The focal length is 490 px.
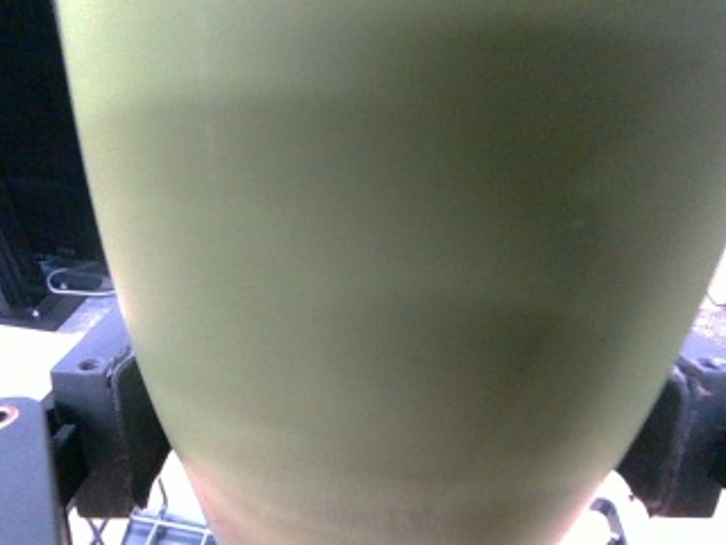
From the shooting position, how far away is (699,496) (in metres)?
0.077

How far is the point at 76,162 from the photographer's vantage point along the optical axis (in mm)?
1266

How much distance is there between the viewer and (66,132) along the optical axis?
1.215 meters

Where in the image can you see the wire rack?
[157,527]

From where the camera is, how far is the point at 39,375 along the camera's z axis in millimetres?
408

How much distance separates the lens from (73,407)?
2.63 inches

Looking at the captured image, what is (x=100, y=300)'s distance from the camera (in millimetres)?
1484

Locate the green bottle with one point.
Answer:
[418, 262]
